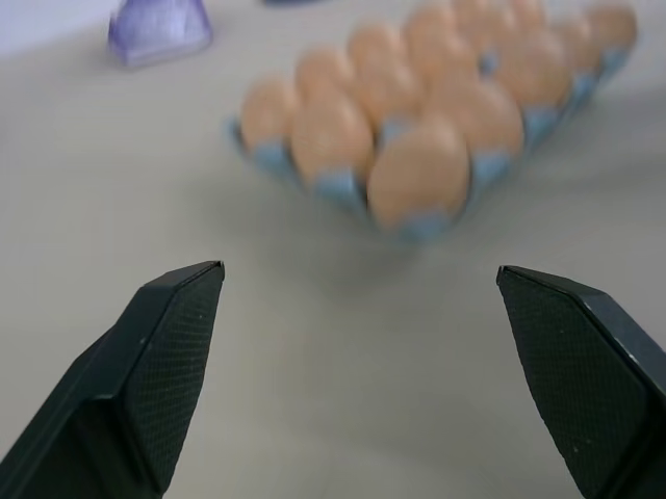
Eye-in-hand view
Prompt: Tell me if the carton at (339, 187) is farther away than the spot at (450, 51). Return JSON.
Response: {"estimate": false}

Prompt: How far into the scene is the spot at (515, 123), counting from the camera, in inches? Round it. Return JSON.
Response: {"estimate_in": 7}

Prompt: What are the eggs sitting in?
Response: The eggs are sitting in a blue tray.

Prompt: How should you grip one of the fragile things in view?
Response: Gently, with very light pressure

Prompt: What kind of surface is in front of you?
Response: A plain, pale flat surface

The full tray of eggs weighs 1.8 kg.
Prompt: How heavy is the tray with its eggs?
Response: 1.8 kg

Prompt: Guess how far the spot at (163, 402) is from the lens. Give it in inches. Round it. Return JSON.
Response: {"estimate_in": 3}

